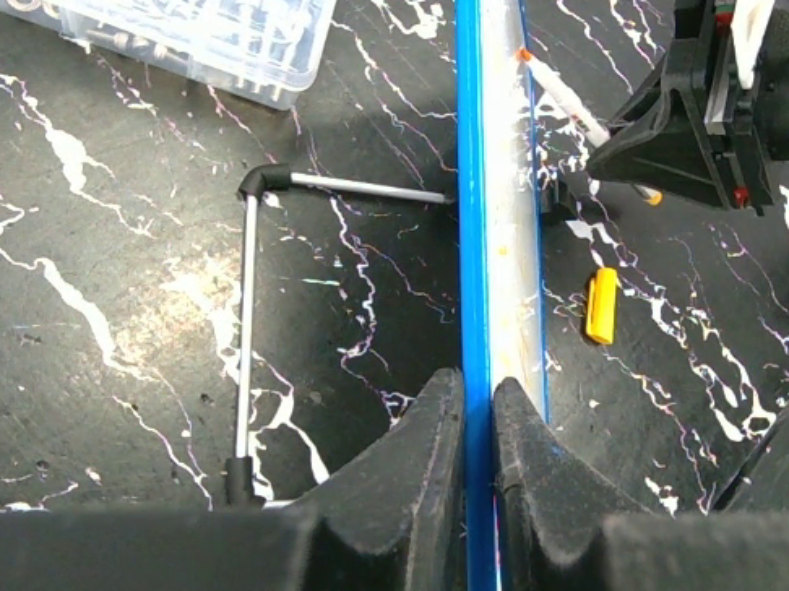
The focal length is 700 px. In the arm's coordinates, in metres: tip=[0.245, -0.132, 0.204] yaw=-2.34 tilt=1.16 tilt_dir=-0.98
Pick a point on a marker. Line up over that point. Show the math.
Marker: pixel (554, 86)
Going straight down, the gripper lands at: (295, 427)
Error right in the picture ≈ 0.132 m
Error up in the picture ≈ 0.197 m
Picture right, in the arm's axes = (cos(yaw), sin(yaw)) = (cos(-2.34), sin(-2.34)) = (-0.696, -0.718)
Picture up, in the arm's axes = (-sin(yaw), cos(yaw)) = (0.718, -0.696)
Move = error right * picture right + error up * picture up = 0.132 * (-0.696, -0.718) + 0.197 * (0.718, -0.696) = (0.050, -0.232) m
Target = tip + move = (0.245, -0.132) + (0.050, -0.232) = (0.295, -0.364) m
Length of the move = sqrt(0.050^2 + (-0.232)^2) = 0.237 m
Lined up before the move (within 0.02 m)? 0.237 >= 0.02, so no
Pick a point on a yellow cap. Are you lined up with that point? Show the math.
Yellow cap: pixel (603, 289)
Going straight down, the gripper lands at: (295, 427)
Error right in the picture ≈ 0.162 m
Error up in the picture ≈ 0.080 m
Picture right, in the arm's axes = (cos(yaw), sin(yaw)) = (cos(-2.34), sin(-2.34)) = (-0.696, -0.718)
Picture up, in the arm's axes = (-sin(yaw), cos(yaw)) = (0.718, -0.696)
Move = error right * picture right + error up * picture up = 0.162 * (-0.696, -0.718) + 0.080 * (0.718, -0.696) = (-0.055, -0.172) m
Target = tip + move = (0.245, -0.132) + (-0.055, -0.172) = (0.190, -0.304) m
Length of the move = sqrt((-0.055)^2 + (-0.172)^2) = 0.181 m
Lined up (within 0.02 m)? 0.181 >= 0.02, so no
